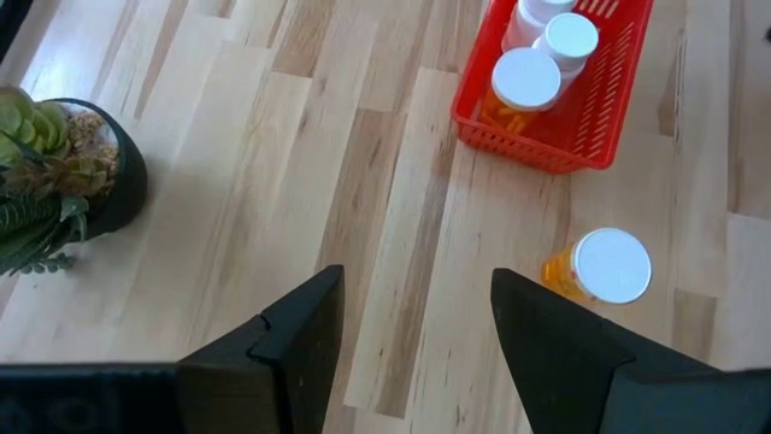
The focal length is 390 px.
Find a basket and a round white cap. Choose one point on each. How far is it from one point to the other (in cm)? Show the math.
Basket: pixel (574, 122), depth ~ 32.1 cm
Round white cap: pixel (608, 259), depth ~ 23.2 cm
Difference across the image ~ 10.7 cm
Depth difference = 32.1 - 23.2 = 8.9 cm
Distance = sqrt(difference across the image**2 + depth difference**2) = sqrt(10.7**2 + 8.9**2) = 13.9 cm
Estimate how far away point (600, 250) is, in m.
0.234
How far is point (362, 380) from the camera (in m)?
0.278
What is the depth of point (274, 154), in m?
0.320
